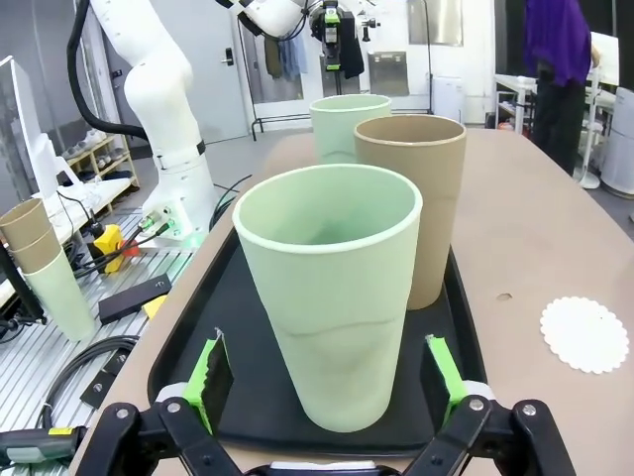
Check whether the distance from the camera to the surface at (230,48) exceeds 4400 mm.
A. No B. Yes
A
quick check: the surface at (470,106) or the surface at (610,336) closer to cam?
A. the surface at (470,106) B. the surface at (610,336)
B
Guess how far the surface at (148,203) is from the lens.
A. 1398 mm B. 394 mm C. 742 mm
C
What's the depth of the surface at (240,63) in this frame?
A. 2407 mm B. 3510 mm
B
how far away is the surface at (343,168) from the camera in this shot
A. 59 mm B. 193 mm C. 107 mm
B
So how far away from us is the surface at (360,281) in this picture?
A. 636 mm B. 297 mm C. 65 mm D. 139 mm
D
